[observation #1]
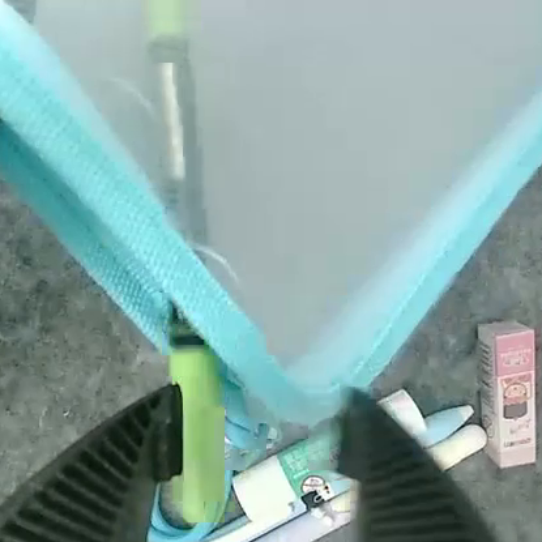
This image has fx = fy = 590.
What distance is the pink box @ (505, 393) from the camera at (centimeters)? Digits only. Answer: 24.0
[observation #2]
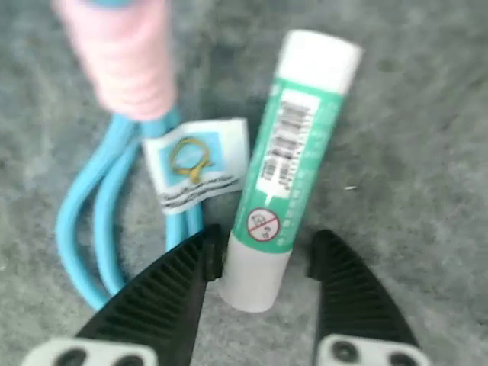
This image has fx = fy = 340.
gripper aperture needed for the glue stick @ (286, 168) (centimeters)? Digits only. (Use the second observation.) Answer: 2.0
